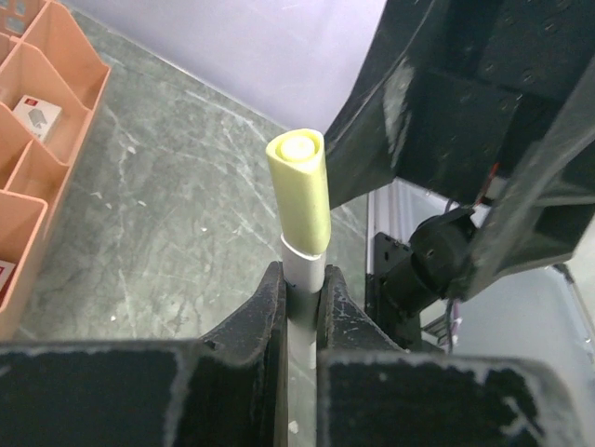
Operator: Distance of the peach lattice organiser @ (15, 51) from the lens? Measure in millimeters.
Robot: It's 325 mm away.
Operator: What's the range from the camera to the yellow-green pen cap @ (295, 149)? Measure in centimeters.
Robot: It's roughly 8 cm from the lens.
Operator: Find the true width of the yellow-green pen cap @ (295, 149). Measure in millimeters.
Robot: Somewhere near 11 mm.
